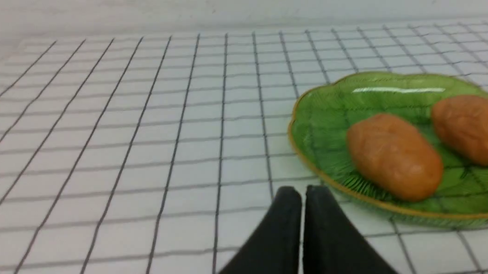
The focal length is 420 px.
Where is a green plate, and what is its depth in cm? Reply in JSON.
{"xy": [321, 116], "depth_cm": 46.2}
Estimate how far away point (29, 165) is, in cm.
41.2
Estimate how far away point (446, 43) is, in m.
0.69
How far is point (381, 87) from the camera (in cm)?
49.7
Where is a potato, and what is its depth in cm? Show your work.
Location: (395, 155)
Edges: (350, 127), (439, 182)
Apparent size = sqrt((439 - 350)**2 + (182 - 127)**2) = 105 px
Actual size ~ 8.7 cm
Distance from the camera = focal length * actual size / apparent size = 420 * 8.7 / 105 = 34.8 cm
